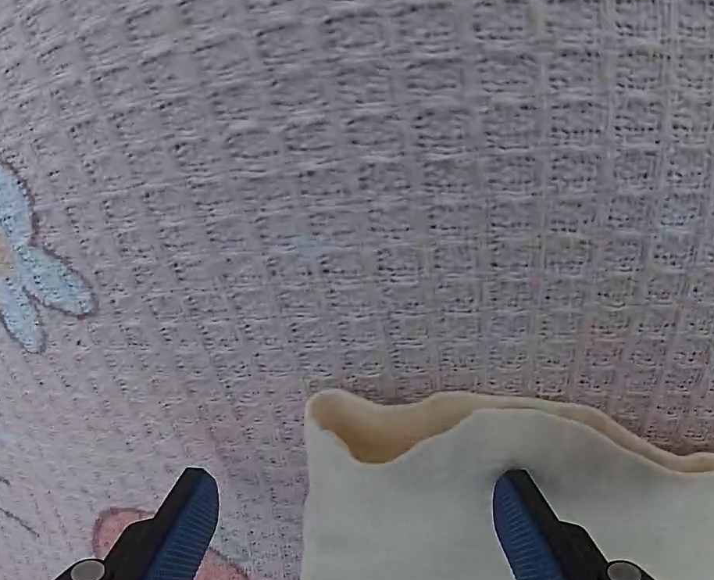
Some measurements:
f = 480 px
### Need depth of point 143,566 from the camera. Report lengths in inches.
2.7 inches

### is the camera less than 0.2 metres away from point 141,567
yes

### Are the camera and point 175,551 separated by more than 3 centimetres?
yes

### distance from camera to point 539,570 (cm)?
7.8 centimetres

